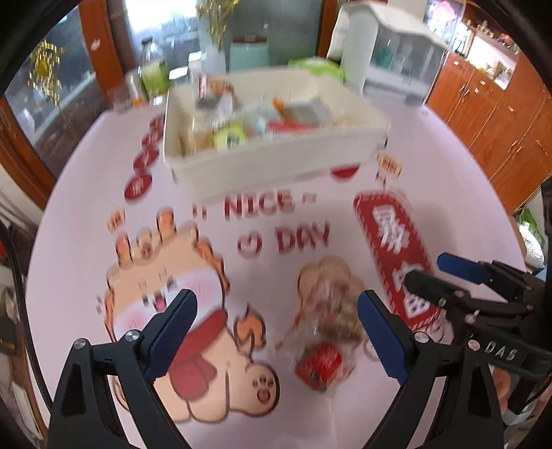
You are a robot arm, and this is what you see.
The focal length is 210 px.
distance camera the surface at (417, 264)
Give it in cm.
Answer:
24.2
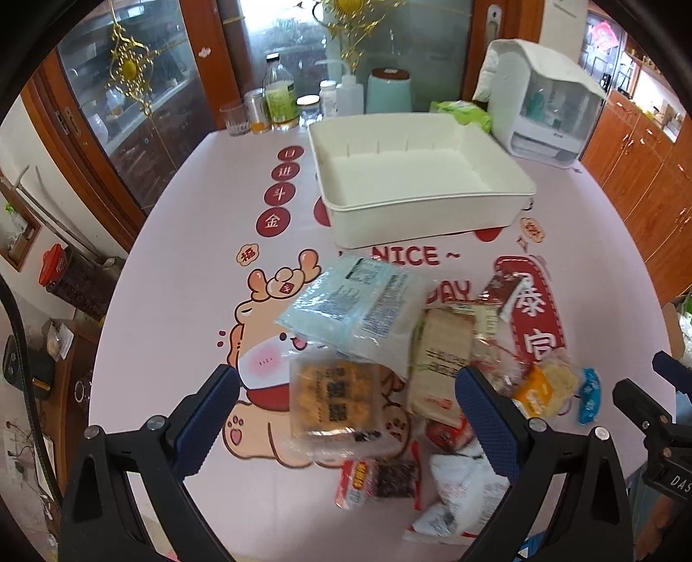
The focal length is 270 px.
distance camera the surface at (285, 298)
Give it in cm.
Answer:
37.0
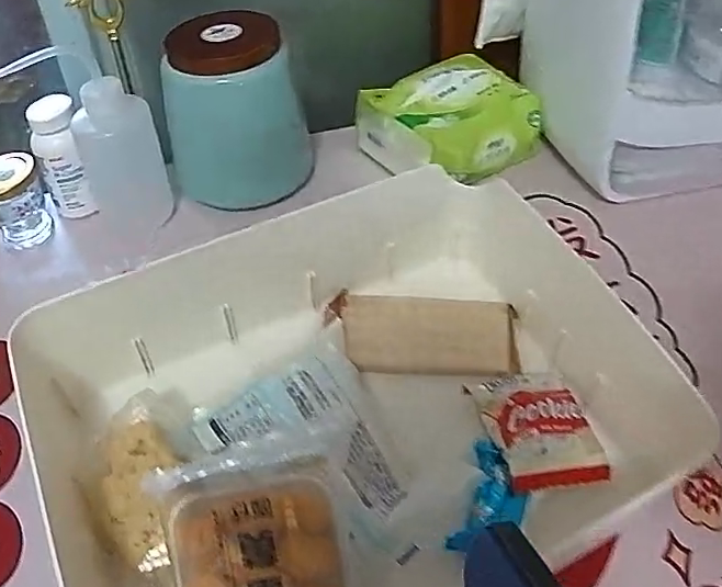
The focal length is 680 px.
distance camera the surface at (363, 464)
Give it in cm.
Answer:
34.2
